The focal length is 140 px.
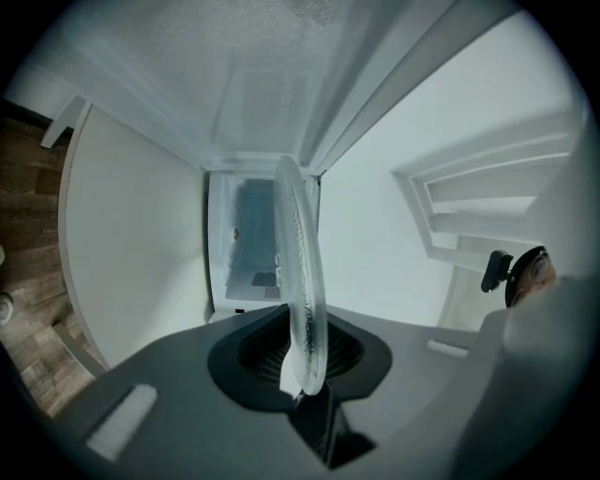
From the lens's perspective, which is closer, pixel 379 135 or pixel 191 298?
pixel 191 298

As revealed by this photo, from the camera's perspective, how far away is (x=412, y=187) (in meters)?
0.768

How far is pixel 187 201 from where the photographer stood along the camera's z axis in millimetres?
212

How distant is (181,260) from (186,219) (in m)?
0.072

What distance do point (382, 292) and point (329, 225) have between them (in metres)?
0.574

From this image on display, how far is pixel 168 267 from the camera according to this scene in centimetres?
16.9

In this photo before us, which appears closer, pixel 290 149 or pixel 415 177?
pixel 290 149

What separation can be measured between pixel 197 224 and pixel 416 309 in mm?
1467

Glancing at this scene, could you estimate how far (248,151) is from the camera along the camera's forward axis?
0.198 m

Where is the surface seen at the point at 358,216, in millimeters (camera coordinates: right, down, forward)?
(313, -119, 713)

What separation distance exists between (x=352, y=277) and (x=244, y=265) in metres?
0.571

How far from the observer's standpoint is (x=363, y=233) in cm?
72.9

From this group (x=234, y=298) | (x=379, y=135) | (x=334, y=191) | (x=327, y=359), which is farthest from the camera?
(x=334, y=191)

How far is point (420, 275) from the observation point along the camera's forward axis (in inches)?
33.52

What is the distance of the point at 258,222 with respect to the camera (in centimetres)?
51.0

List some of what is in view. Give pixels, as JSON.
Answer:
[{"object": "plate", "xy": [300, 262]}]

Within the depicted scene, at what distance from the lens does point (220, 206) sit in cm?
26.7

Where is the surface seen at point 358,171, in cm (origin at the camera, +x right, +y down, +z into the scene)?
(31.8, -36.4, 69.0)
